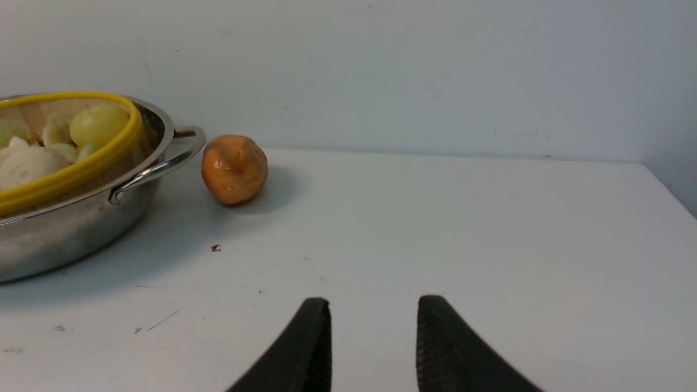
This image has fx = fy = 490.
Is the spot at (282, 347) farther from the camera than the pot at (71, 233)? Reply YES or NO.
NO
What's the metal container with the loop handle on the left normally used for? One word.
Cooking
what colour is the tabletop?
White
Kindly provide the distance between the spot at (145, 276) and the pot at (71, 233).
63 millimeters
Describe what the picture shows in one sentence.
Two dark gripper fingers point over a pale tabletop, with a rounded orange-brown object beside a metal pan on the left that holds a yellow-rimmed container of pale, rounded items.
